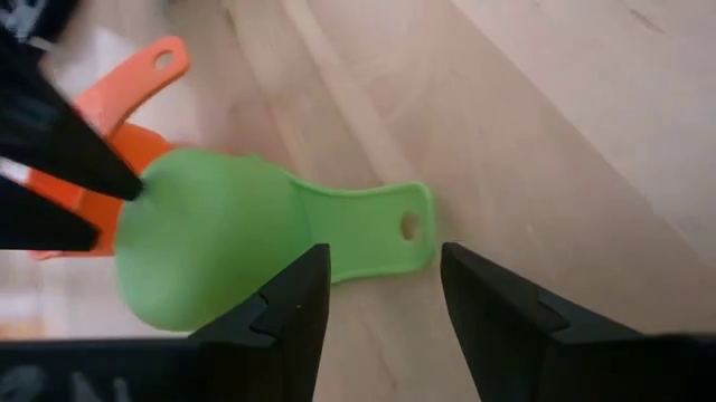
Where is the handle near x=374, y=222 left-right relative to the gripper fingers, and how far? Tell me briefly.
Close to 0.004m left.
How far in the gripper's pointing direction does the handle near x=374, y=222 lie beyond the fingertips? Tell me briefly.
About 0.030m, forward only.
